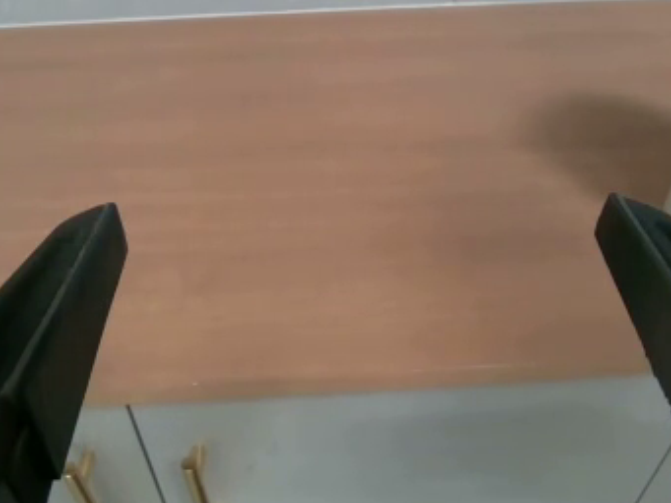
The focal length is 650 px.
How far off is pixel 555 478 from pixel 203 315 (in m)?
0.317

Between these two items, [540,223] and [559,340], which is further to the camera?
[540,223]

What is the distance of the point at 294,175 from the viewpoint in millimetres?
561

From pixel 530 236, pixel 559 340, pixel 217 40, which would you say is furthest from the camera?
pixel 217 40

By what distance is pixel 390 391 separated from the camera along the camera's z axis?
0.399 m

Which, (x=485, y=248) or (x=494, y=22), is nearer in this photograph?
(x=485, y=248)

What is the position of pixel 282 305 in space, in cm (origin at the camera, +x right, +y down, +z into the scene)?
(-3.7, 3.8, 44.3)

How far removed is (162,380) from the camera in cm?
39.2

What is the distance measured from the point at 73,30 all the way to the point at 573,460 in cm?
75.1

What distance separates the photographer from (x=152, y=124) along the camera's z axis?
62.7 centimetres

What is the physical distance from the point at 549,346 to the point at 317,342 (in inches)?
5.93

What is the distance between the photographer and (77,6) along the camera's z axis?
80.9 centimetres

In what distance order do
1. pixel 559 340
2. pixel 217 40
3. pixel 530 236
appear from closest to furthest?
pixel 559 340 < pixel 530 236 < pixel 217 40

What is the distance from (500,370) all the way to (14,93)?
57.9 centimetres

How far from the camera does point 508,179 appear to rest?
560 mm

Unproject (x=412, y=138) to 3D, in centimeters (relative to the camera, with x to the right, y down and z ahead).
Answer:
(7.3, -10.8, 61.2)

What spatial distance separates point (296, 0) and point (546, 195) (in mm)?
467

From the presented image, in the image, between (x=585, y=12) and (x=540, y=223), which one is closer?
(x=540, y=223)

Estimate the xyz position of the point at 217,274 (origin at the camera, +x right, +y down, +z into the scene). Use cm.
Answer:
(-8.7, 1.7, 46.6)

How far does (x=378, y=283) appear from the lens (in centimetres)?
45.9

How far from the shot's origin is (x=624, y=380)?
0.415m

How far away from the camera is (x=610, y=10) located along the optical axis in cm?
87.1

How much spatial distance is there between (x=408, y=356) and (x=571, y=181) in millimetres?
255
